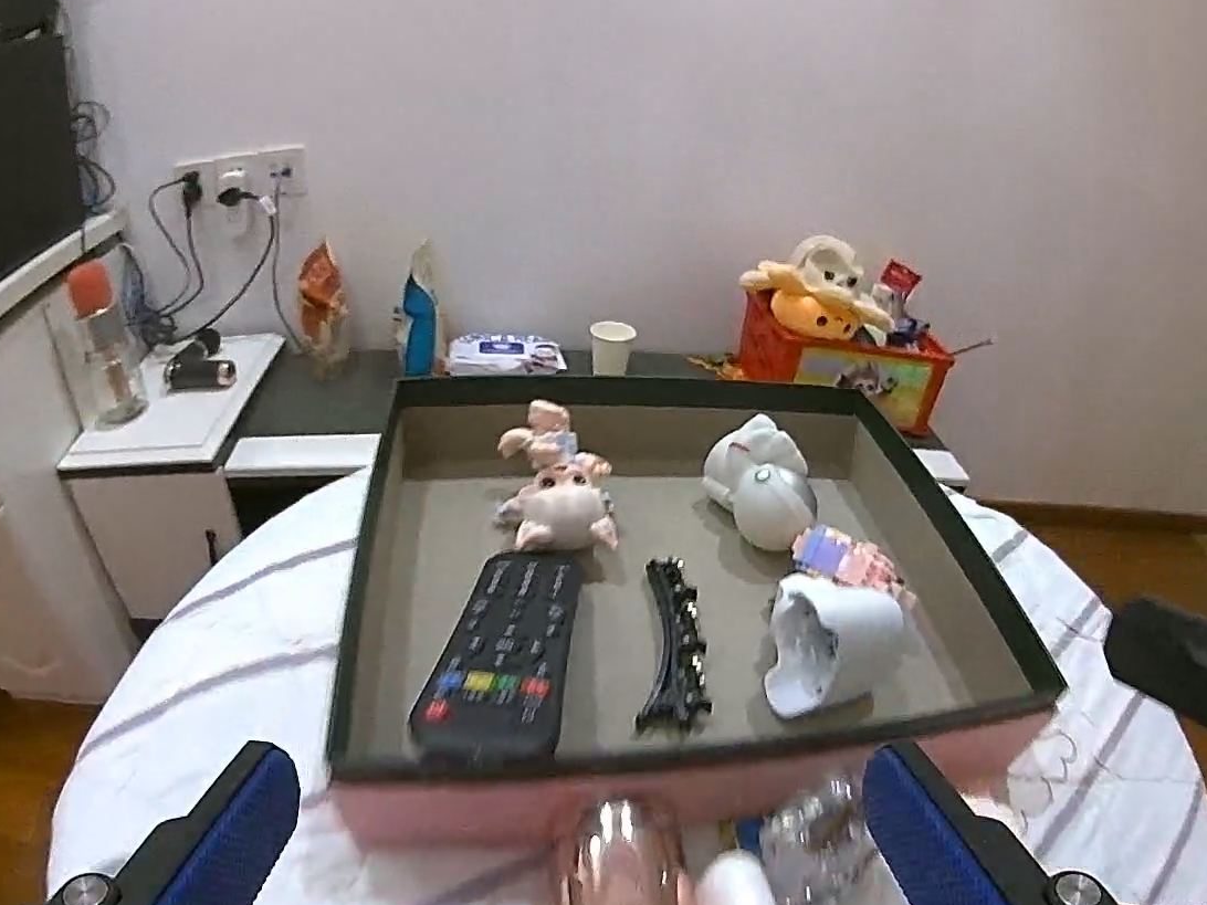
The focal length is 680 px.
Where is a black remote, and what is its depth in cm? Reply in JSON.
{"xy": [490, 703], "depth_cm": 20.1}
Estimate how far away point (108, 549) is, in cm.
94.8
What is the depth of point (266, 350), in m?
1.08
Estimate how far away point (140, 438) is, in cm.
87.4
